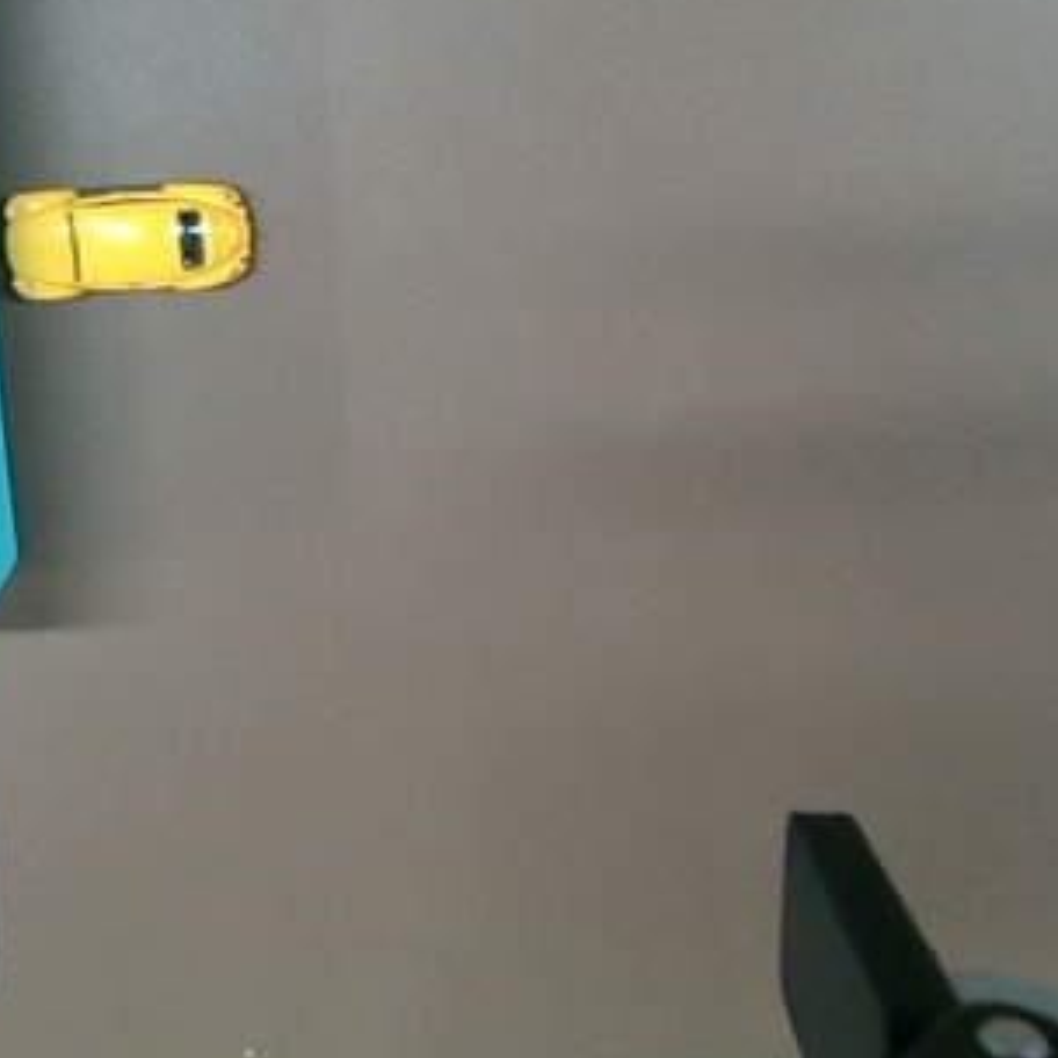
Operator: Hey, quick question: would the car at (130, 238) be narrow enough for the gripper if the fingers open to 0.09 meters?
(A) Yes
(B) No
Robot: (A) Yes
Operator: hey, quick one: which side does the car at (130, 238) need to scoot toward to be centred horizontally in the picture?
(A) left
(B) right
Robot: (B) right
